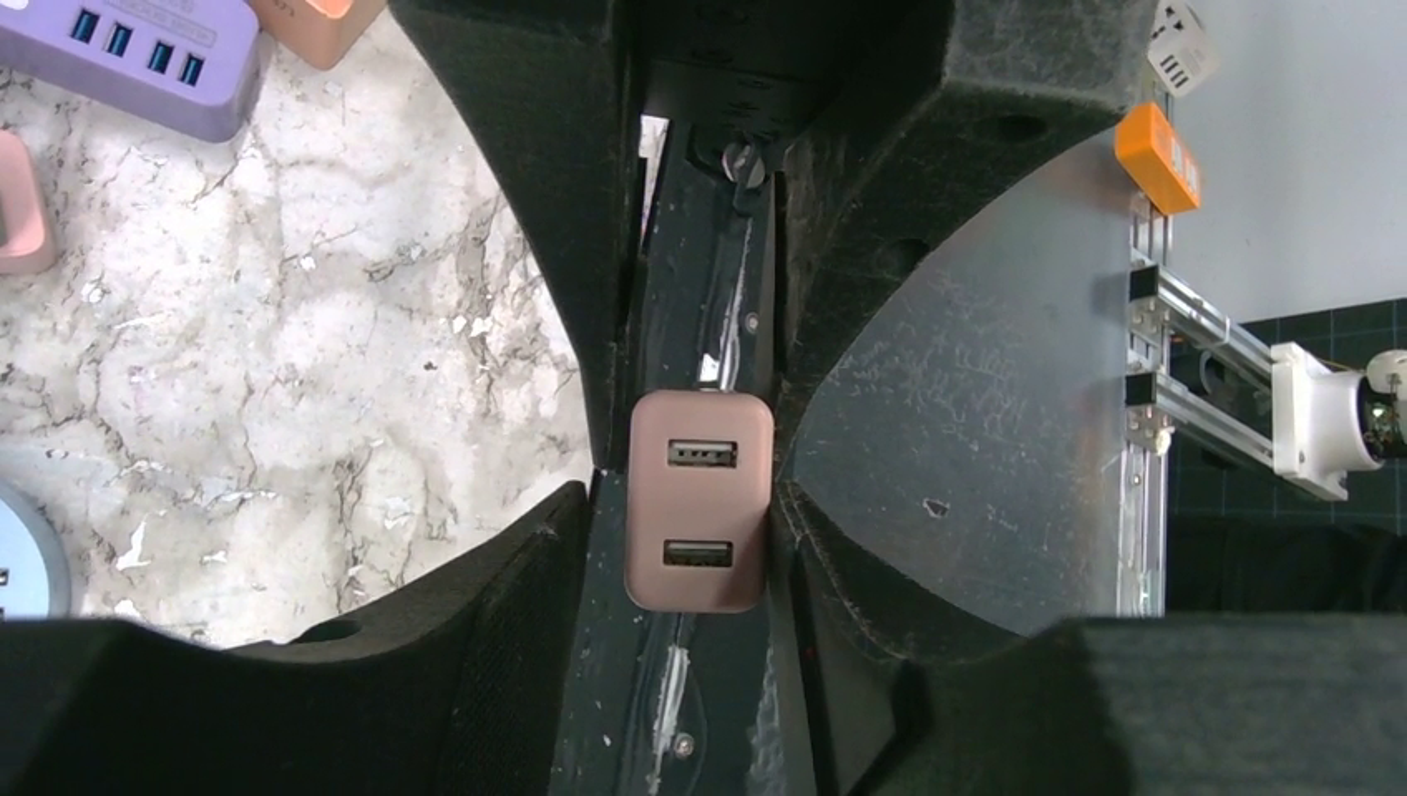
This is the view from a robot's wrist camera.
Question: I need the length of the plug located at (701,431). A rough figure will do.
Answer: 4 cm

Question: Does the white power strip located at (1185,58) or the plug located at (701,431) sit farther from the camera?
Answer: the white power strip

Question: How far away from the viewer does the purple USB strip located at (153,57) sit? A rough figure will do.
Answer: 26 cm

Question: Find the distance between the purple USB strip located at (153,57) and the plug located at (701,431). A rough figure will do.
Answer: 28 cm

